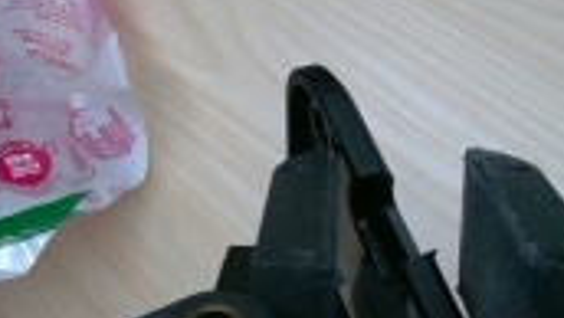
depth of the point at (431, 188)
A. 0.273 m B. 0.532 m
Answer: A. 0.273 m
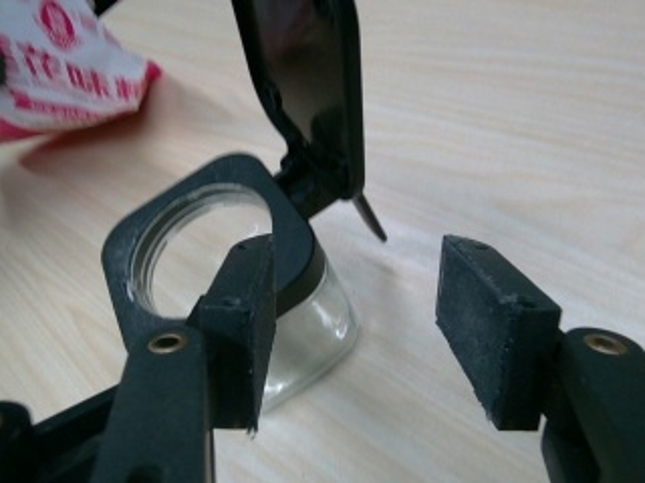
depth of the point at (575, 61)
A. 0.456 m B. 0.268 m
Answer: B. 0.268 m
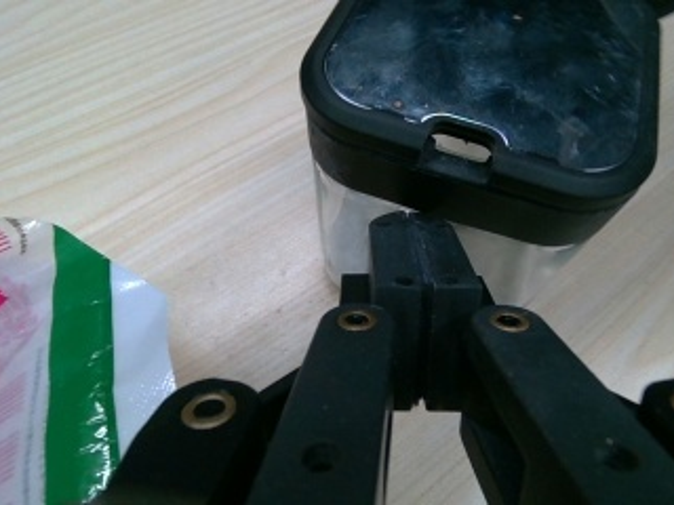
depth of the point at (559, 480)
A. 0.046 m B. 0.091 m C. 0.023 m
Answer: A. 0.046 m
